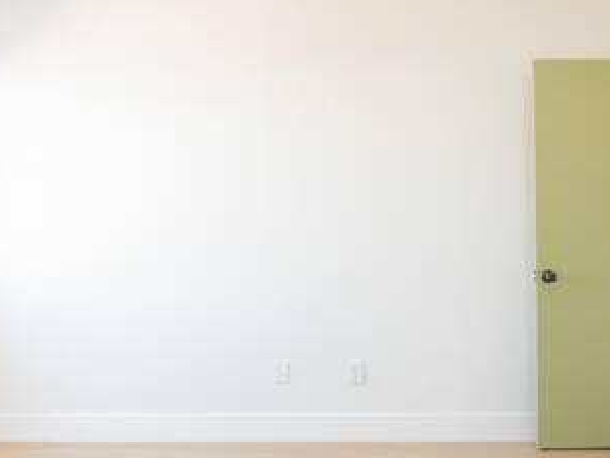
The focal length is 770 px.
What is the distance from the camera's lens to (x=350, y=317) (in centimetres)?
429

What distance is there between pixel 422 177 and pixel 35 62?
223 centimetres

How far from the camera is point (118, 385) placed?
4.35 metres

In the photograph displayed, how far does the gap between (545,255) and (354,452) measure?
1454 mm

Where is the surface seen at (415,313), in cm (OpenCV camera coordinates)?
(62, 47, 427)

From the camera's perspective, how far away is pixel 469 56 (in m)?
4.21

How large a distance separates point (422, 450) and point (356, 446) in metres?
0.36

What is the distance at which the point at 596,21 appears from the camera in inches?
164

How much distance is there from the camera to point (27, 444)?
4.32 m

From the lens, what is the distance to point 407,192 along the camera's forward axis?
425 centimetres

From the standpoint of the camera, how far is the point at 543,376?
4.05 meters

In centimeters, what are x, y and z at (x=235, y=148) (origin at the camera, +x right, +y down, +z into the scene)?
(-38, -45, 429)

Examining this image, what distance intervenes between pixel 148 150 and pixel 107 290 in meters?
0.81

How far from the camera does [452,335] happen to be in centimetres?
426

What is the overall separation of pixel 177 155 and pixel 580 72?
223cm

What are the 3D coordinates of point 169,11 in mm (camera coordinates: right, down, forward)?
(-744, -1205, 4277)

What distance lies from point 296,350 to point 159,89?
1.63 m

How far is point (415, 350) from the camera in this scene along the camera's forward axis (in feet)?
14.0
